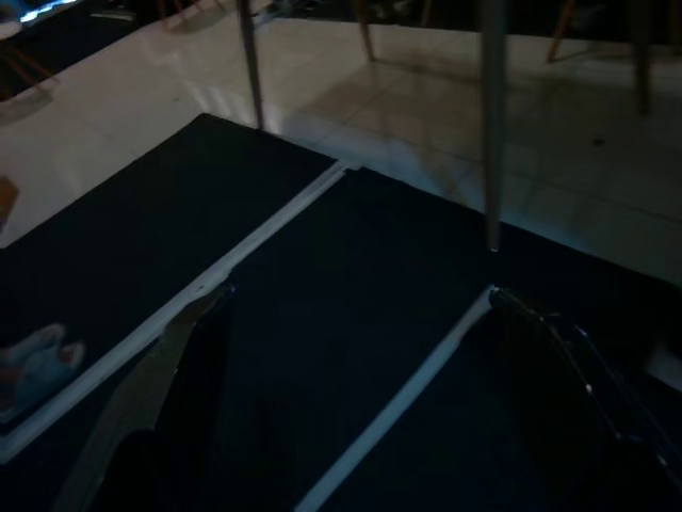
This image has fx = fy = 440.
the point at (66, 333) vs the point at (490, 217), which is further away The point at (66, 333)
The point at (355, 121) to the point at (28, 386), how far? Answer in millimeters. 1005 millimeters
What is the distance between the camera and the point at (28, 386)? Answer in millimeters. 870 millimeters
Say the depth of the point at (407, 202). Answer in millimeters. 935 millimeters
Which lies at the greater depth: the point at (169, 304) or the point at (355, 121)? The point at (355, 121)
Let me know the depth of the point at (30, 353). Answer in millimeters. 927 millimeters
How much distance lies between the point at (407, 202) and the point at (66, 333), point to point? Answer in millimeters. 821 millimeters
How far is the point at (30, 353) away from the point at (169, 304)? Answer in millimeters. 324 millimeters
